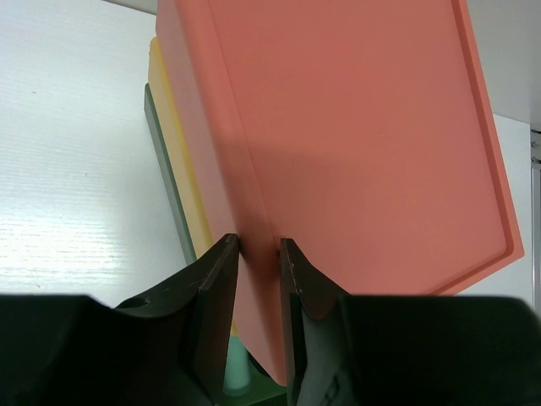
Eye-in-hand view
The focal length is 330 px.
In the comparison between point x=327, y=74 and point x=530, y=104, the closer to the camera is point x=327, y=74.
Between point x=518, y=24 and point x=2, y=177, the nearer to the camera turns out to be point x=2, y=177.
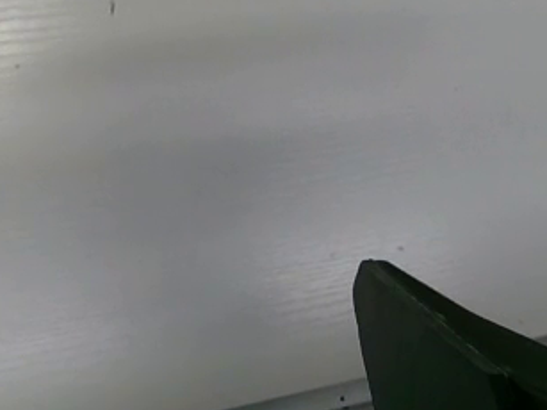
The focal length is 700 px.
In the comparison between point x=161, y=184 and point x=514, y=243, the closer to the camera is point x=161, y=184.
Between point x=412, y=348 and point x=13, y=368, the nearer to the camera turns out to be point x=412, y=348.
